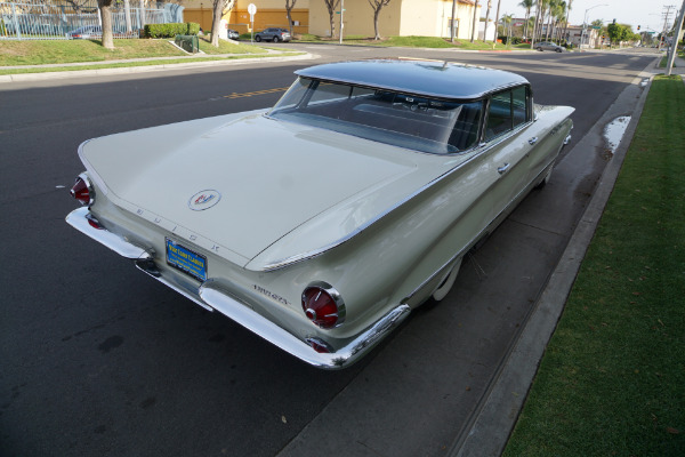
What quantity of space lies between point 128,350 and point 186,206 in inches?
41.3

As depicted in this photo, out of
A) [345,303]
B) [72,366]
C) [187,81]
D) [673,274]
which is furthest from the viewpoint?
[187,81]

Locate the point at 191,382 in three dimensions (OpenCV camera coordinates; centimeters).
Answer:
(-88, 89, 279)

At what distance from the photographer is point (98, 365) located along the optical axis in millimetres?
2857

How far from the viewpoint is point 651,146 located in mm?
8539

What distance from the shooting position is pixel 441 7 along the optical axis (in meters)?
54.9

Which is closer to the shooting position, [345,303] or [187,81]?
[345,303]

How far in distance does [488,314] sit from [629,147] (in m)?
6.63

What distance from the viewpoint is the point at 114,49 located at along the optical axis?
67.2ft

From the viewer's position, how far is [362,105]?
379 cm

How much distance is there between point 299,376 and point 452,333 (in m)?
1.16

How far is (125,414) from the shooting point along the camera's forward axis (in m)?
2.55

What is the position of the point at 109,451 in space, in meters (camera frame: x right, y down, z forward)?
(-1.13, 1.08, 2.33)

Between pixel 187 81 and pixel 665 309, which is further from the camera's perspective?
pixel 187 81

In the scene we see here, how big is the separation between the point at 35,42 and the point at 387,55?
1824cm

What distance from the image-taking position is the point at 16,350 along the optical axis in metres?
2.91

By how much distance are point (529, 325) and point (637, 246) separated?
2037mm

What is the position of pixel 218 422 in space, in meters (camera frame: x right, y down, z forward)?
(-0.66, 1.02, 2.54)

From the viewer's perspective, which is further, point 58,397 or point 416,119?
point 416,119

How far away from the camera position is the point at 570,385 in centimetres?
286

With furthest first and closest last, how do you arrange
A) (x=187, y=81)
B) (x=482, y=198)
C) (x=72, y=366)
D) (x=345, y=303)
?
(x=187, y=81), (x=482, y=198), (x=72, y=366), (x=345, y=303)

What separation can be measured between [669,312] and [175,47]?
943 inches

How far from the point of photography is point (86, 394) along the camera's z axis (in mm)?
2646
